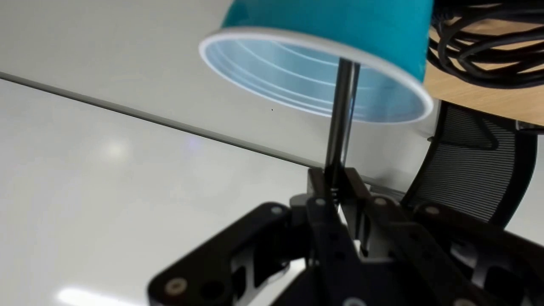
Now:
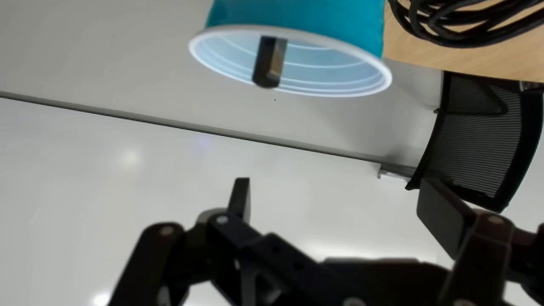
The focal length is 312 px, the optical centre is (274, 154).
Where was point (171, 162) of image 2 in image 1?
[157, 161]
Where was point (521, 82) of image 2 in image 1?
[517, 122]
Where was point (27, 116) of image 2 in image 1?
[12, 96]
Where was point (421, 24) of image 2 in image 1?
[449, 57]
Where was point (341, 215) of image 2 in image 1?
hidden
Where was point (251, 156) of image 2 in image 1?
[240, 163]
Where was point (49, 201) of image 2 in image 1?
[23, 187]
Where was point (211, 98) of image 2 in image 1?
[207, 100]
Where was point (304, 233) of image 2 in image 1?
hidden
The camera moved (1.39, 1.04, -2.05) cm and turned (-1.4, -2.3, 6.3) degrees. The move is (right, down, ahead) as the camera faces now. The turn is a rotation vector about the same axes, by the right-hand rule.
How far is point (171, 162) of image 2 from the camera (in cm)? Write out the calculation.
Same point in image 1: (157, 161)
Lens distortion: small
With the camera's turn undone = (157, 161) rotated by (1.4, 2.3, -6.3) degrees = (172, 165)
Shift in y = 165 - 162 = 3 px, too small to triangulate
Depth by eye ≈ 131.7 cm
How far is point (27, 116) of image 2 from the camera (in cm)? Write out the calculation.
Same point in image 1: (12, 96)
Lens distortion: small
With the camera's turn undone = (12, 96) rotated by (1.4, 2.3, -6.3) degrees = (27, 118)
Shift in y = 118 - 116 = 2 px, too small to triangulate
Depth by eye ≈ 129.2 cm
